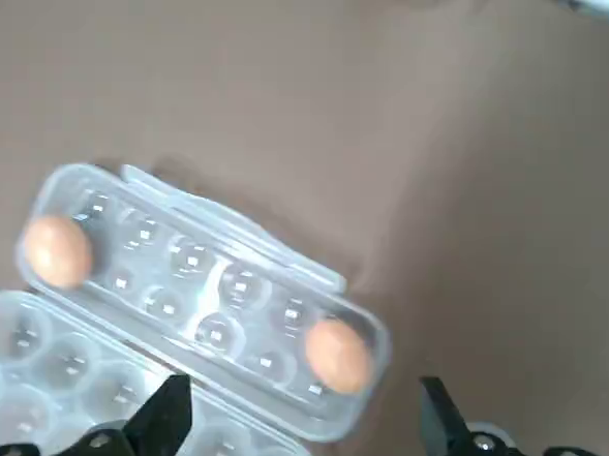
Operator: To point the jaws dead-on at the egg at 56,246, how much should they move horizontally and vertically in the tool frame? Reply in plain English.
Robot: Slide 201 millimetres to the left and 36 millimetres up.
Operator: After a 350 millimetres push forward along its pointing axis, is the end effector still shy of the egg at 56,246? (Y/N)
Robot: N.
